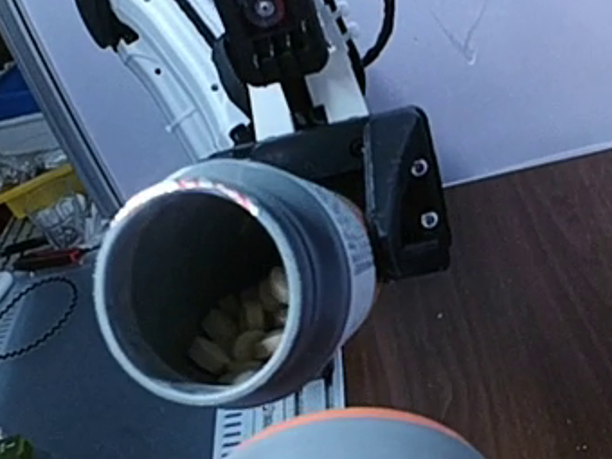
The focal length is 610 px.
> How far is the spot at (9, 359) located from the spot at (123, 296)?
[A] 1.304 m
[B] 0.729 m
B
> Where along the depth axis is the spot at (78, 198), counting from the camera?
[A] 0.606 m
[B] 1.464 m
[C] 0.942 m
C
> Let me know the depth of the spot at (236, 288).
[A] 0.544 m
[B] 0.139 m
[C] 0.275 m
B
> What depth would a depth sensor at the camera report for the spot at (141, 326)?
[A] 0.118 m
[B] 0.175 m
A
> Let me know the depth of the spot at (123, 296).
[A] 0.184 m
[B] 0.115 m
B
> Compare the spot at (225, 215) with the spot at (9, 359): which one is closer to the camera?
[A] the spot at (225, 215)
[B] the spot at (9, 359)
A
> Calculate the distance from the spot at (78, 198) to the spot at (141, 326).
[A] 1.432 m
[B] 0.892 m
B
